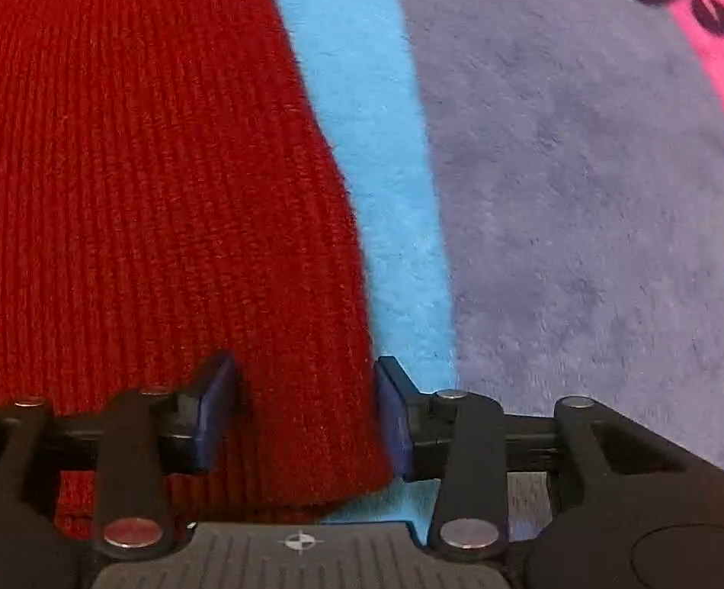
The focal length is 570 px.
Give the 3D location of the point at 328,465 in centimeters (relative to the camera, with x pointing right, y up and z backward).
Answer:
(-0.7, -4.1, -13.3)

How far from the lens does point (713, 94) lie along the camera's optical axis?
0.614 ft

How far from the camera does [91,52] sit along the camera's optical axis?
202mm

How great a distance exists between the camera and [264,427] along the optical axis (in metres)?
0.137

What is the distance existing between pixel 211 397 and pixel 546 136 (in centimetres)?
14.1

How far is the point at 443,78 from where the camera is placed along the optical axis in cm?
19.5

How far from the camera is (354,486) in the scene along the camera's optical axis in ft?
0.430

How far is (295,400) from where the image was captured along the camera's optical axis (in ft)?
0.456

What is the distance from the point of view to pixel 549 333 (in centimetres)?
16.3

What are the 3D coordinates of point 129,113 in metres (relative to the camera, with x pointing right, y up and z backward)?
(-0.084, 0.065, -0.188)

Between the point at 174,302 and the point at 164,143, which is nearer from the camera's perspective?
the point at 174,302

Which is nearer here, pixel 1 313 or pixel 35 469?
pixel 35 469

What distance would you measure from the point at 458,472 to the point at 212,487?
0.079m

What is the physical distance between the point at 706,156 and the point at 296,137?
14.9 centimetres

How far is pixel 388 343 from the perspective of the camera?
16.1 cm

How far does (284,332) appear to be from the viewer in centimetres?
14.4

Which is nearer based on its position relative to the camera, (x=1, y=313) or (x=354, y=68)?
(x=1, y=313)

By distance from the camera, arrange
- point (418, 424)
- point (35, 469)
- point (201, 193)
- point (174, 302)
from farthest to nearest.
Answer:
point (201, 193)
point (174, 302)
point (418, 424)
point (35, 469)

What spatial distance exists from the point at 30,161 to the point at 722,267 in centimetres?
25.1

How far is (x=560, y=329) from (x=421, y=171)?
6.7 centimetres

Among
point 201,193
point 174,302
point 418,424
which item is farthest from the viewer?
point 201,193

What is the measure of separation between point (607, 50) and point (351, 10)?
105 mm

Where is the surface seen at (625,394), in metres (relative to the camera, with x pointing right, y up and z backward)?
(0.079, -0.031, -0.156)
